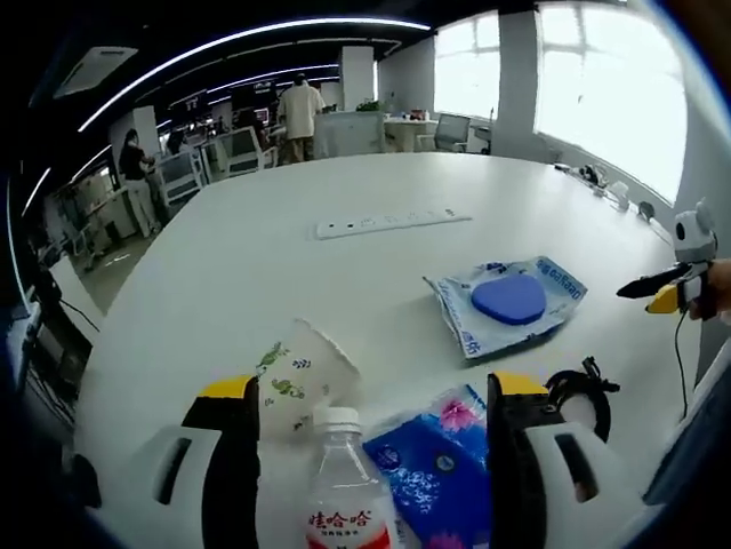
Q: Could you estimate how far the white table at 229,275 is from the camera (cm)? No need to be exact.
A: About 32 cm from the camera.
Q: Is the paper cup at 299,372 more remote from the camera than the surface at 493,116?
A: Nope.
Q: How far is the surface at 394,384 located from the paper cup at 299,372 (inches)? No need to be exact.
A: It comes to 4 in.
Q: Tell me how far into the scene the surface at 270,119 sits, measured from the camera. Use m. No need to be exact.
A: Roughly 2.57 m from the viewpoint.
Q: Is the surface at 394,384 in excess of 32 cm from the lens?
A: Nope.
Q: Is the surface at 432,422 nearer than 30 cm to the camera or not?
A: Yep.
